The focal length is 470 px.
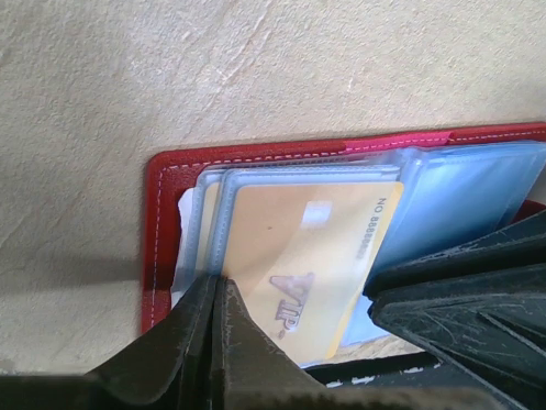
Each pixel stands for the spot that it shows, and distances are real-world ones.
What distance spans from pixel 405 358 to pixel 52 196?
242mm

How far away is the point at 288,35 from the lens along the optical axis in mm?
113

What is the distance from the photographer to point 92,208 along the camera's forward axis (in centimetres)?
11.9

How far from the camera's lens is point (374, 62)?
0.428 ft

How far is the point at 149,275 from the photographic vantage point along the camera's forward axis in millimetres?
141

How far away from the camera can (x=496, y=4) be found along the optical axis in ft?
0.451

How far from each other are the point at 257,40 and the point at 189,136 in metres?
0.029

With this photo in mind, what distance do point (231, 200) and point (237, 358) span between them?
0.057 meters

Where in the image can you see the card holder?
(155, 228)

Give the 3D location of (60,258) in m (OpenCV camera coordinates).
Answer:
(-0.058, 0.015, 0.124)

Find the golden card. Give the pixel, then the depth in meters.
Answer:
(305, 254), 0.157 meters

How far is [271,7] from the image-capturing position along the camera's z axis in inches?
4.20

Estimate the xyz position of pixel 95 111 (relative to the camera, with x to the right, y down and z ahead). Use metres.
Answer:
(-0.040, -0.021, 0.103)

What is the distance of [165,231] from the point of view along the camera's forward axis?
5.20 inches

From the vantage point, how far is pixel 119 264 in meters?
0.135

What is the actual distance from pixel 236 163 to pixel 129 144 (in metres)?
0.030

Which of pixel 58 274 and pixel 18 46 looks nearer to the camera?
pixel 18 46

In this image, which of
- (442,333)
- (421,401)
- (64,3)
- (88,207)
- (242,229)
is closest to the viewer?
(421,401)

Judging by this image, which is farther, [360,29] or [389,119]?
[389,119]
